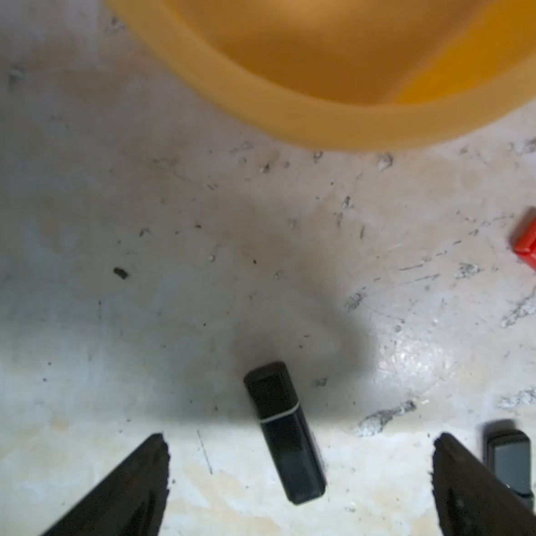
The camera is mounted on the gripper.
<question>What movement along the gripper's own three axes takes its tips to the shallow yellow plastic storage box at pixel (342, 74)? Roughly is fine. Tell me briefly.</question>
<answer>Should be 1 cm to the right, 10 cm up and 6 cm forward.</answer>
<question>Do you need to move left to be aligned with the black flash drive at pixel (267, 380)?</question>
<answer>yep</answer>
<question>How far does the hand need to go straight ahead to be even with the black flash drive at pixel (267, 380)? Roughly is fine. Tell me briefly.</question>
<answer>3 cm.</answer>
